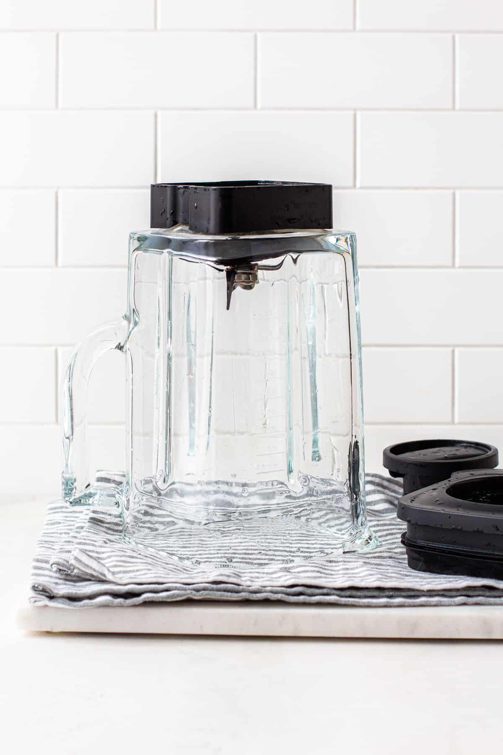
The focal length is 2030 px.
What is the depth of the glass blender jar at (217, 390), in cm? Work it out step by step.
Endpoints: (219, 180), (219, 556)
True size ≈ 30.6 cm
Size in pixels = 556 − 180 = 376 px
Depth = focal length × true size / size in pixels = 2030 × 30.6 / 376 = 165.2 cm
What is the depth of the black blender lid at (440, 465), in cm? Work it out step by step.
Endpoints: (391, 476), (493, 446)
True size ≈ 9.0 cm
Size in pixels = √((493 − 391)² + (476 − 446)²) = 106 px
Depth = focal length × true size / size in pixels = 2030 × 9.0 / 106 = 172.4 cm
